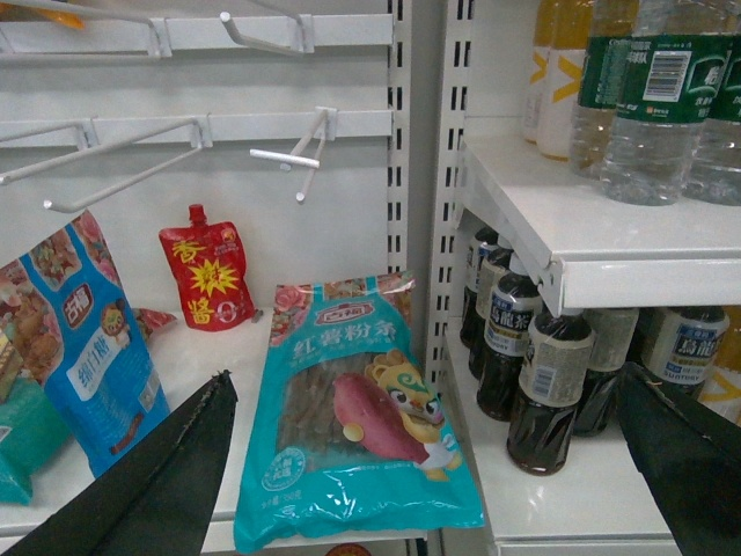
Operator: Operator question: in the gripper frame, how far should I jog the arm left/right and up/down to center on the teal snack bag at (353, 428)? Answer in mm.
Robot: left by 32; down by 257
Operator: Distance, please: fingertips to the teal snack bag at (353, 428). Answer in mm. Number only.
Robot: 343
